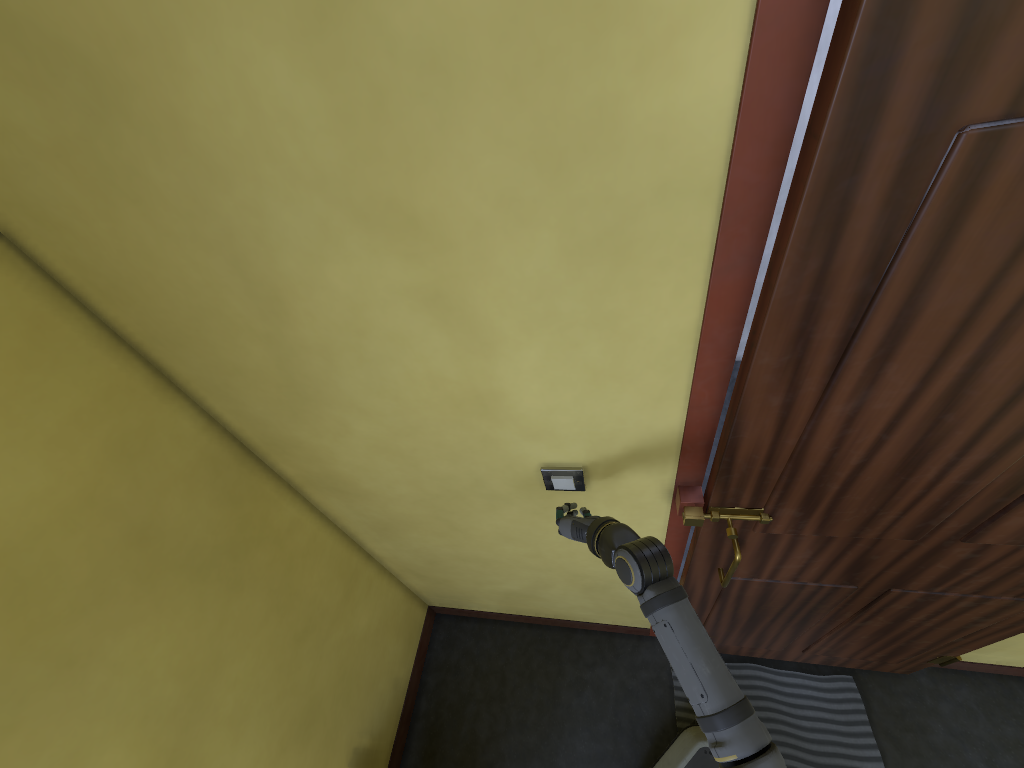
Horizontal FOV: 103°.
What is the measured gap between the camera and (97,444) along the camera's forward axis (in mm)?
681

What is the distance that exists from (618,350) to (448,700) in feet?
5.806

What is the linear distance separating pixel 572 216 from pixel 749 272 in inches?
8.32

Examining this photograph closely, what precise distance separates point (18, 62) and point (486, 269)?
510 millimetres

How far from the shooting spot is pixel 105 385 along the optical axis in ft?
2.279

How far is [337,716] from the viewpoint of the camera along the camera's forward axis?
123.3 centimetres

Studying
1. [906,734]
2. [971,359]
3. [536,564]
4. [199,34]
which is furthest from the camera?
[906,734]

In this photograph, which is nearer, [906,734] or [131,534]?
[131,534]

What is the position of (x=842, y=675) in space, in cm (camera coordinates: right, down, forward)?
(119.3, 105.2, 147.7)

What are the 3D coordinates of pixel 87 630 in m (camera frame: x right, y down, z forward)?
(-0.685, 0.398, 0.661)

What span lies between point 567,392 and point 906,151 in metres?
0.451

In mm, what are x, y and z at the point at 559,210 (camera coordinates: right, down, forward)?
(52, -190, 447)

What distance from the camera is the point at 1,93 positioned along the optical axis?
1.437ft

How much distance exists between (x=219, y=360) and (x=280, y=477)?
435 millimetres

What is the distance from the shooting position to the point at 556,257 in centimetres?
48.9

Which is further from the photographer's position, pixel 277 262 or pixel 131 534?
pixel 131 534

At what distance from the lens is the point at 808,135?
35.1 centimetres

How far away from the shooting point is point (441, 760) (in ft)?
5.065

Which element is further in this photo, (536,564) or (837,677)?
(837,677)

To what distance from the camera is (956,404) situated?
1.667 feet

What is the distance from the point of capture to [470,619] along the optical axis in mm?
1859

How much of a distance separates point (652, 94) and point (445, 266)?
0.283 metres

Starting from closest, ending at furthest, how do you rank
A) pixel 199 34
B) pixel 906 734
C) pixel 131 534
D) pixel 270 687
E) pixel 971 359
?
pixel 199 34 → pixel 971 359 → pixel 131 534 → pixel 270 687 → pixel 906 734
